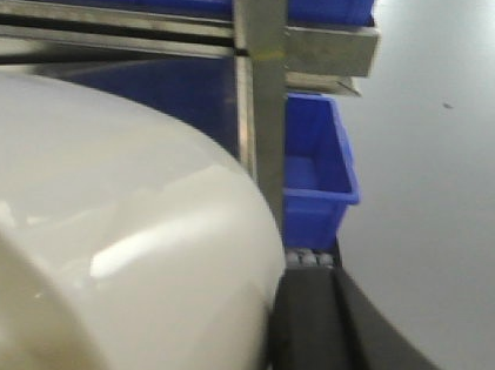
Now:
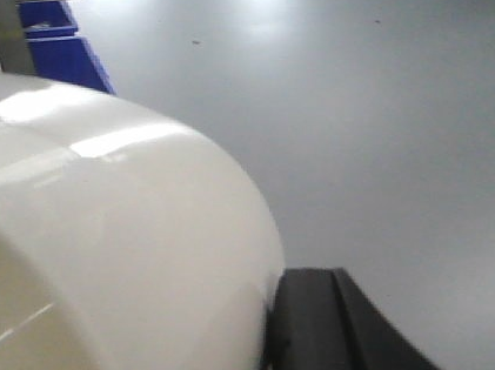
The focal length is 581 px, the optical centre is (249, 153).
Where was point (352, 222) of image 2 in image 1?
[466, 309]
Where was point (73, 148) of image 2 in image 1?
moved
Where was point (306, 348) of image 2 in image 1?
on the gripper
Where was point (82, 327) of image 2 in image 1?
on the gripper
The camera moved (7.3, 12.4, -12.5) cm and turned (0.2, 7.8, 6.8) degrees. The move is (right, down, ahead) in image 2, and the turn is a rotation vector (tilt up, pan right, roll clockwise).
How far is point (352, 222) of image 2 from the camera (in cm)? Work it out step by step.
Match in image 1: (466, 309)
Lens distortion: small
With the camera's turn undone = (466, 309) rotated by (-0.2, -7.8, -6.8) degrees = (396, 283)
Disparity in y = 283 − 222 = 61 px
Pixels from centre = 283 − 153 = 130 px
Depth = (focal length × move down − pixels from centre × move ahead) ÷ disparity = (581 × 12.4 − 130 × (-12.5)) ÷ 61 = (7204.4 − (-1625)) ÷ 61 = 8829.4 ÷ 61 = 144.7 cm
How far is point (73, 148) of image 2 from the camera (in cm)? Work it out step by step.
Match in image 1: it moved, so can't triangulate
Depth by eye ≈ 9.4 cm
